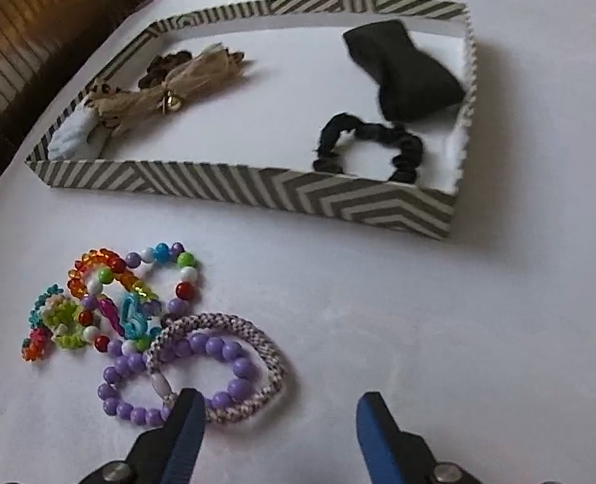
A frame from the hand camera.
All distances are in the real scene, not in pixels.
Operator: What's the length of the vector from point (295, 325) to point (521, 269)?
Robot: Approximately 0.114 m
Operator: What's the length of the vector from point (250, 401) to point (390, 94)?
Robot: Approximately 0.189 m
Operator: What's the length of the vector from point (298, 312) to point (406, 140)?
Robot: Approximately 0.110 m
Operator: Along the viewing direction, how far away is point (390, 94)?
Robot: Approximately 0.216 m
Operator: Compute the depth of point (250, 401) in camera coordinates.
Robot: Approximately 0.147 m
